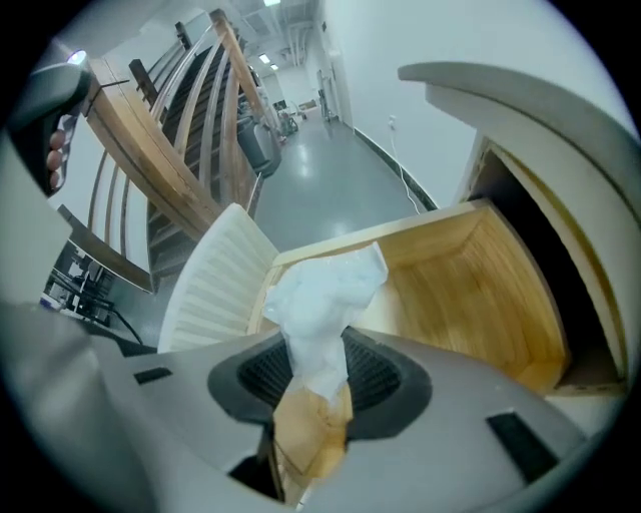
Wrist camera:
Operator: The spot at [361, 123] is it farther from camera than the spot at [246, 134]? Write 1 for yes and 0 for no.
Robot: 1
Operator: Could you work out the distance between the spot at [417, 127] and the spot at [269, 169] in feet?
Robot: Approximately 4.7 feet.
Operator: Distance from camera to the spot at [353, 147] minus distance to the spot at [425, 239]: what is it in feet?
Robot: Looks like 4.6 feet.
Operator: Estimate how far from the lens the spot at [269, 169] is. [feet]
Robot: Around 5.0 feet.
